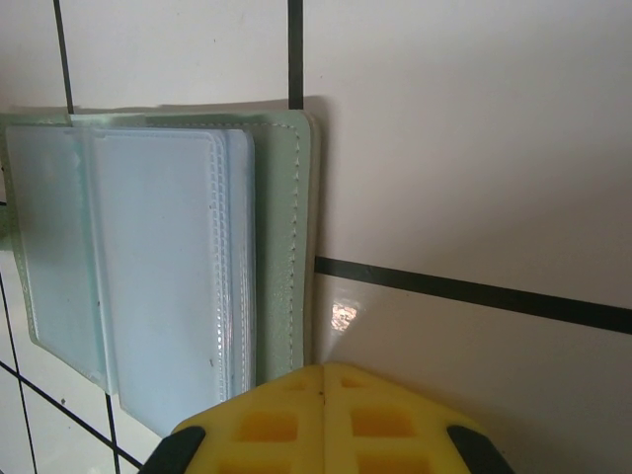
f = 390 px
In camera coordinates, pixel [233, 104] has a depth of 94mm.
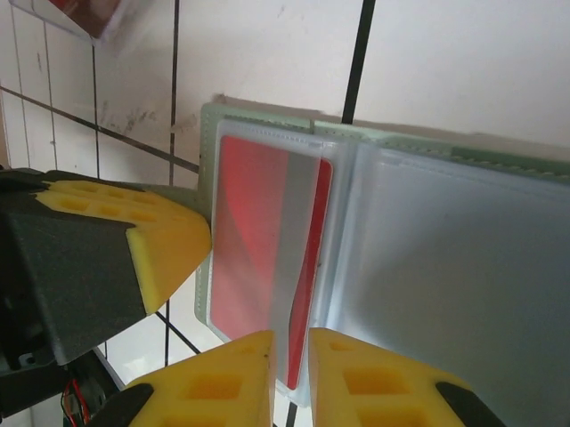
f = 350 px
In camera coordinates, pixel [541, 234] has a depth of 73mm.
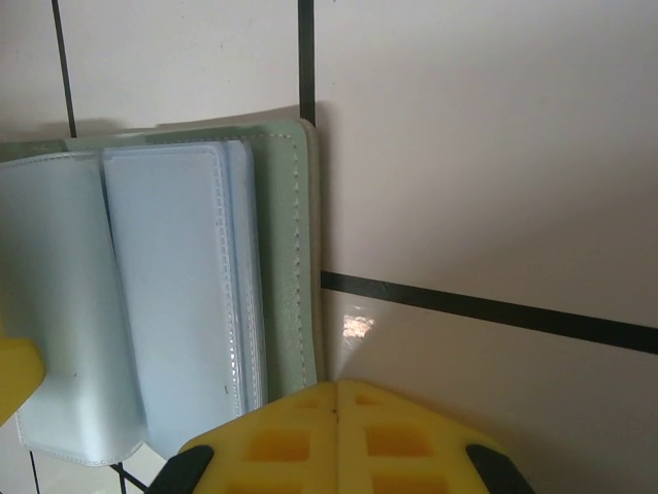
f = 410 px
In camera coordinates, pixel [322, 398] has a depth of 80mm.
